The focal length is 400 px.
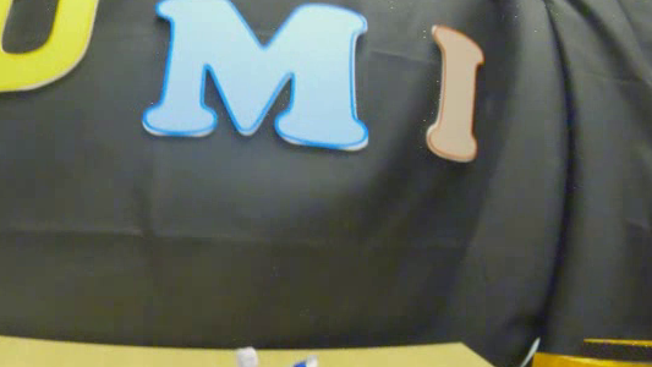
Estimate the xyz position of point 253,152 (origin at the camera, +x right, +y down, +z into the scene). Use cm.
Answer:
(-12.0, -6.1, 65.8)

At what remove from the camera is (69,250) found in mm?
527

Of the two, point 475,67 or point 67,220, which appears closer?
point 67,220

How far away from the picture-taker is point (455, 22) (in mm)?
820

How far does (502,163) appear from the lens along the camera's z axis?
0.852 metres

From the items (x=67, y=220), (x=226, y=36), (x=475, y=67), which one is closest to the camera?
(x=67, y=220)

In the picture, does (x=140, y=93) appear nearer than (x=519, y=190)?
Yes

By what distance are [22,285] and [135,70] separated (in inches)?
18.81

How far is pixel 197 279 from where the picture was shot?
23.95 inches

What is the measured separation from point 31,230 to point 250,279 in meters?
0.398

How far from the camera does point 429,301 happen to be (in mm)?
813

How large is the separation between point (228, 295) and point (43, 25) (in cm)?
67.9

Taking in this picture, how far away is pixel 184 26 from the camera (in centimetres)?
62.8

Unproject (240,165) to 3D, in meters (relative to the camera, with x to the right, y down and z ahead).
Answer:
(-0.143, -0.035, 0.648)

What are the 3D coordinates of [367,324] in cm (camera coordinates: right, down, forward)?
(9.8, 31.5, 74.6)

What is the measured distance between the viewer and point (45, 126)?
0.528 m

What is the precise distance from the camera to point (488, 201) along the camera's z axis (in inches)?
33.78

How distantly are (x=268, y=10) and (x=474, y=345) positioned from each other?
38.23 inches

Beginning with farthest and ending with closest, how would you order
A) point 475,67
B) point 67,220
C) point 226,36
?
1. point 475,67
2. point 226,36
3. point 67,220

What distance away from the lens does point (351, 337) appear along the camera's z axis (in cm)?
72.8

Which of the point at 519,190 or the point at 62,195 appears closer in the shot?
the point at 62,195

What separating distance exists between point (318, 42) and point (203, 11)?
0.220m

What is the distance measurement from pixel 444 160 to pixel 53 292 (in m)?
0.814
